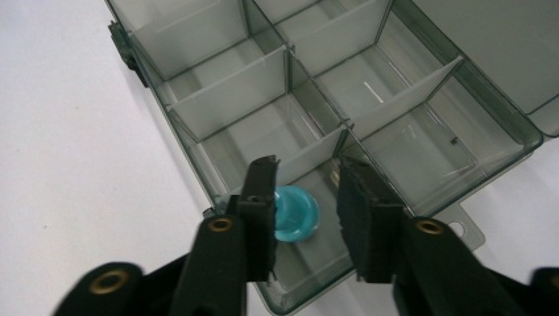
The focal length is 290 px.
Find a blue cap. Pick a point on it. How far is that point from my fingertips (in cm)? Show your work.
Where the fingertips would meet: at (301, 174), depth: about 11.2 cm
Blue cap: at (297, 216), depth: about 9.2 cm
Forward = object depth - fingertip depth = 9.2 - 11.2 = -2.0 cm
Right of the fingertips: about -0.3 cm
Down from the fingertips: about 1.2 cm
Straight-line distance = sqrt(forward^2 + right^2 + down^2) = sqrt((-2.0)^2 + (-0.3)^2 + 1.2^2) = 2.4 cm
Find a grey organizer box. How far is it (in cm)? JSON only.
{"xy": [309, 82], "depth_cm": 13.3}
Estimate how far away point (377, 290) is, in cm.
14.0
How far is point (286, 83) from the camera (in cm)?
16.2
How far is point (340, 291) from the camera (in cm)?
14.0
